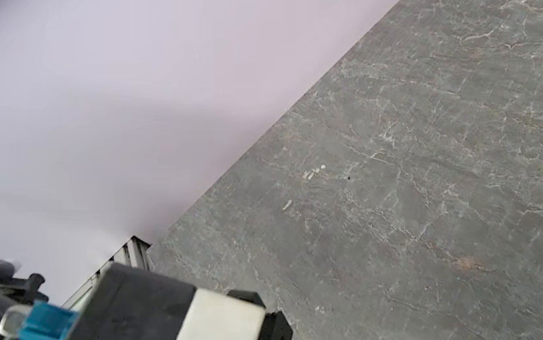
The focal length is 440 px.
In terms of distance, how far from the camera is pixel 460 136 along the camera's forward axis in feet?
1.583

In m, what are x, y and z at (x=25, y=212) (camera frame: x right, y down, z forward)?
(-0.338, 0.056, 0.723)

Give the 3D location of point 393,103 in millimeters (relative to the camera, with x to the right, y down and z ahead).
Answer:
(173, -88, 588)

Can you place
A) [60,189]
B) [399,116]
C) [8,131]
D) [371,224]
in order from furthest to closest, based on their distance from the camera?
[60,189] > [8,131] > [399,116] > [371,224]

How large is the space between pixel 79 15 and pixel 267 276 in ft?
1.296

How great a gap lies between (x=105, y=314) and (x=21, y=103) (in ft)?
1.999

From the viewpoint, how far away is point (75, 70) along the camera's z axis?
0.656 meters

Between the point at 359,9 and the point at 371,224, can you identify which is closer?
the point at 371,224

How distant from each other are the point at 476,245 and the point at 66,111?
1.853ft

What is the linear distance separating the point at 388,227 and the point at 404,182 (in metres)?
0.058

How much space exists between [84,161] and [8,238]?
0.149m

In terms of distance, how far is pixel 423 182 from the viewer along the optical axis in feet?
1.589

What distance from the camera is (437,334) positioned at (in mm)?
384

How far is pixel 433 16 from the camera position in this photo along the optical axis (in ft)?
2.078

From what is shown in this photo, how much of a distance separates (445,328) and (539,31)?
1.187ft

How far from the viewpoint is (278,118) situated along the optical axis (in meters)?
0.777

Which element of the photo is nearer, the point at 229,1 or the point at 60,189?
the point at 229,1

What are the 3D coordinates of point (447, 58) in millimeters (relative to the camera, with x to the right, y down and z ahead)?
(245, -145, 567)

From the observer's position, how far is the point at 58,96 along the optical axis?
2.181ft

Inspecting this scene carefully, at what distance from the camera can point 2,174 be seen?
27.16 inches

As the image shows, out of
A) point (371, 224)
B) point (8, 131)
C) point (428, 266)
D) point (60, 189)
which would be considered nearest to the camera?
point (428, 266)

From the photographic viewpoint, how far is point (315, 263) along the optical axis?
0.523m
